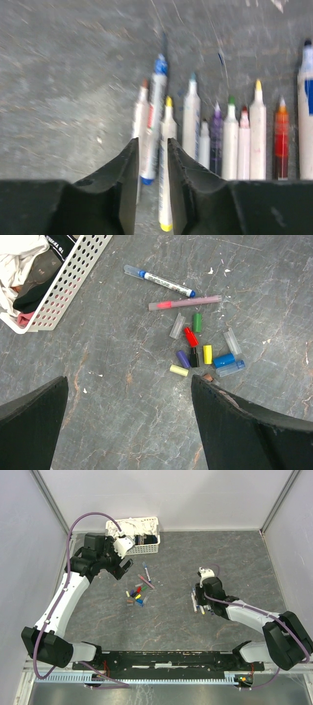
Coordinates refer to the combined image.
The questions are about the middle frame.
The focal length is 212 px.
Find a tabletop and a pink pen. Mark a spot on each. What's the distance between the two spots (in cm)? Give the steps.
Tabletop: at (131, 396), depth: about 39.3 cm
Pink pen: at (185, 302), depth: about 34.8 cm
Difference in the image plane: about 18.7 cm
Depth difference = 39.3 - 34.8 = 4.5 cm
Straight-line distance = sqrt(difference in the image plane^2 + depth difference^2) = sqrt(18.7^2 + 4.5^2) = 19.2 cm
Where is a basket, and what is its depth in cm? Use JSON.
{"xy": [67, 289], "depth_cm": 38.2}
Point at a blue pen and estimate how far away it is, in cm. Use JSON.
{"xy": [160, 282], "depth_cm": 36.1}
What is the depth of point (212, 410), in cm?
10.9
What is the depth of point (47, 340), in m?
0.441
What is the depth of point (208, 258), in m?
0.347
